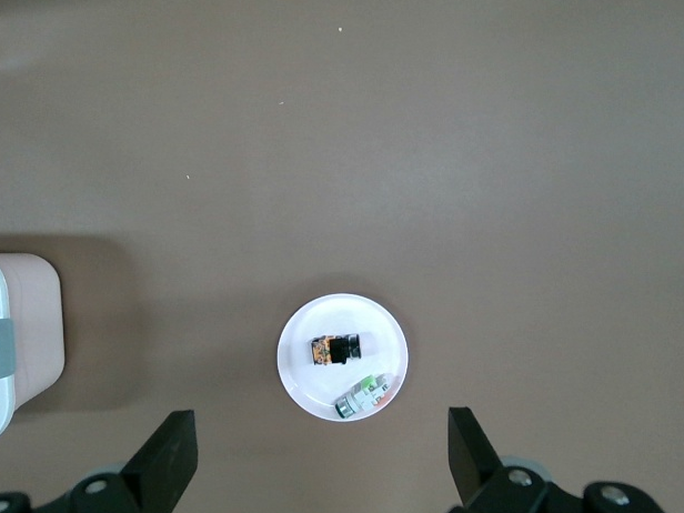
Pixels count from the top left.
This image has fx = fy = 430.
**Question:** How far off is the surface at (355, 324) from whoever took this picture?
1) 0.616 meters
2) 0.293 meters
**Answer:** 1

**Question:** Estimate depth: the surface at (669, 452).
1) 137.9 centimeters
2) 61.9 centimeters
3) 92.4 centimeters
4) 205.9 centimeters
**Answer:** 2

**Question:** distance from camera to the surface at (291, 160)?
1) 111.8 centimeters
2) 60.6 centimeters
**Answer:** 2

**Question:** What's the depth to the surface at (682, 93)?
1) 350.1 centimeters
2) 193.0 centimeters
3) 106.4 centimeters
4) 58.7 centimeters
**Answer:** 4

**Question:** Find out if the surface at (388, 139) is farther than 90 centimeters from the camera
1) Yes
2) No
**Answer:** 2

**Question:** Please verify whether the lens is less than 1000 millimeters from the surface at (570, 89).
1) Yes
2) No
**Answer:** 1

